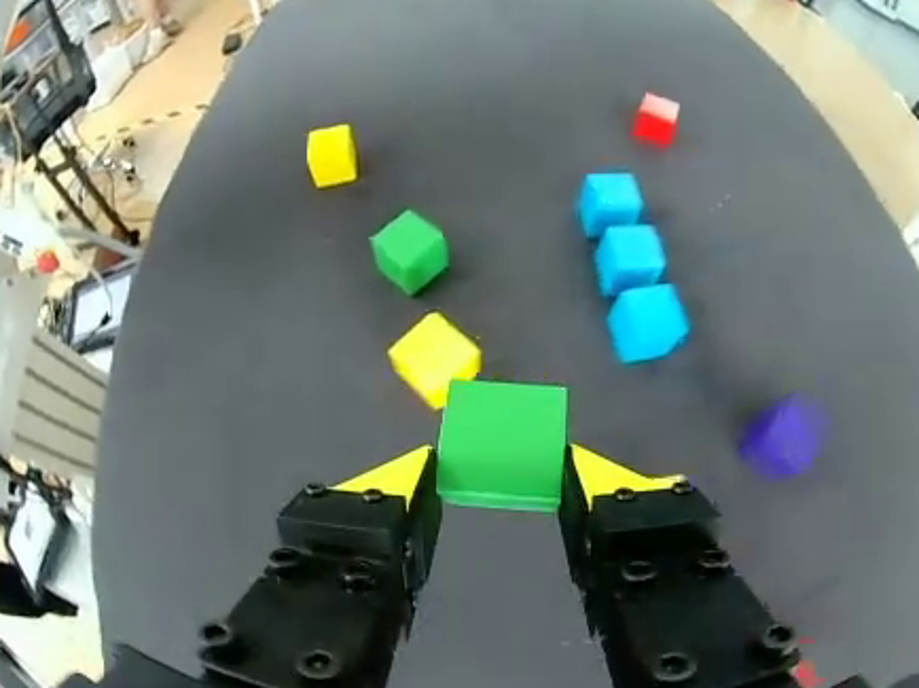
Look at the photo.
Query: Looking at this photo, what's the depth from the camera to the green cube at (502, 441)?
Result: roughly 4.0 inches
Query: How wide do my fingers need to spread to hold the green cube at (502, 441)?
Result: roughly 1.2 inches
